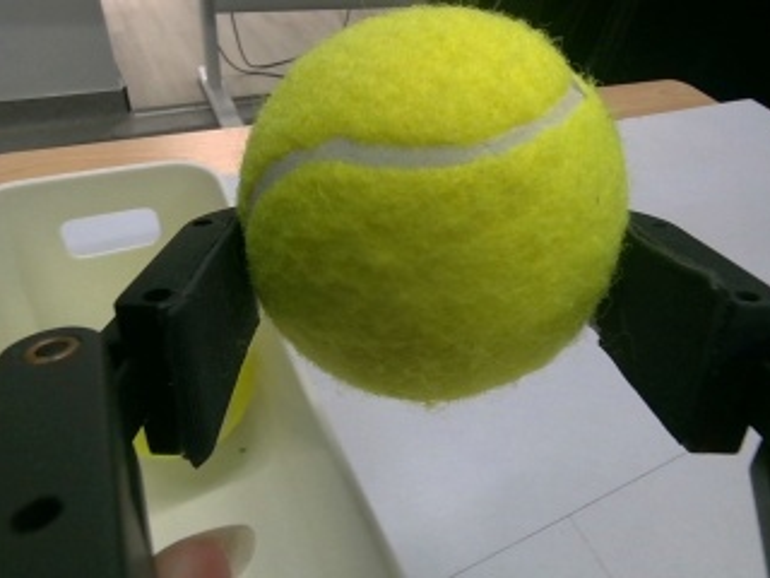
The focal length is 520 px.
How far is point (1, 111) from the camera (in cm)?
148.5
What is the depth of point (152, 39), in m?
2.03
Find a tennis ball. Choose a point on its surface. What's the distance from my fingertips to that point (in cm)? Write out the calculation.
Where the fingertips would meet: pixel (412, 266), depth ≈ 10.8 cm
Tennis ball: pixel (434, 191), depth ≈ 5.9 cm
Ahead = object depth - fingertip depth = 5.9 - 10.8 = -4.9 cm
Right of the fingertips ≈ 0.0 cm
Down from the fingertips ≈ -0.6 cm
Total distance = sqrt(ahead^2 + right^2 + down^2) = sqrt((-4.9)^2 + 0.0^2 + (-0.6)^2) = 4.9 cm
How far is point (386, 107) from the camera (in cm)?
6.0
